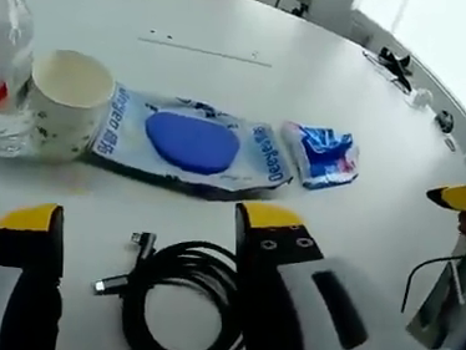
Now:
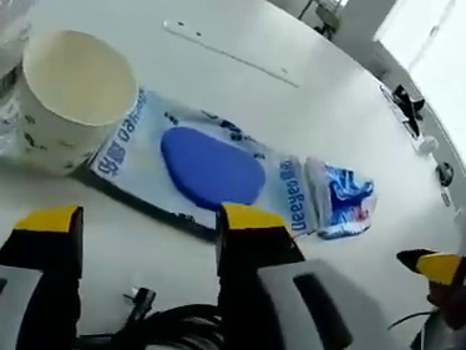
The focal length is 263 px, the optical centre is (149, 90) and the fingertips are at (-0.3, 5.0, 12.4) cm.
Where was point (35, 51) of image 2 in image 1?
[38, 68]
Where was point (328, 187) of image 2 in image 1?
[301, 142]
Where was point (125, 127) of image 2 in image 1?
[114, 117]
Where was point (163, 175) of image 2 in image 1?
[150, 150]
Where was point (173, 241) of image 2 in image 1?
[165, 197]
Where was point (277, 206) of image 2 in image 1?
[255, 164]
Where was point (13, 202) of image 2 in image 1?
[33, 185]
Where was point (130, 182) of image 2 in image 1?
[124, 157]
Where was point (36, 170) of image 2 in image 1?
[50, 160]
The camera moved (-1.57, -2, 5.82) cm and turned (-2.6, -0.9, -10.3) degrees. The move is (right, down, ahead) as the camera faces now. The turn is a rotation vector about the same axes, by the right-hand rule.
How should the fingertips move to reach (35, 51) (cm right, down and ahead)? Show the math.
Match in image 1: (38, 68)
Lens distortion: too large to triangulate
Estimated depth: about 13.9 cm
Right of the camera: about -6.5 cm
Down from the camera: about -2.2 cm
Offset = (right, down, depth) - fingertips = (-6.5, -2.2, 13.9) - (-0.3, 5.0, 12.4) = (-6.2, -7.2, 1.5) cm
Would the fingertips close on that exact spot? no
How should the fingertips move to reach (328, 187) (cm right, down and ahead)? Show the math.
Match in image 1: (301, 142)
Lens distortion: too large to triangulate
Estimated depth: about 22.4 cm
Right of the camera: about 19.4 cm
Down from the camera: about 10.5 cm
Offset = (right, down, depth) - fingertips = (19.4, 10.5, 22.4) - (-0.3, 5.0, 12.4) = (19.7, 5.5, 10.0) cm
Would the fingertips close on that exact spot? no
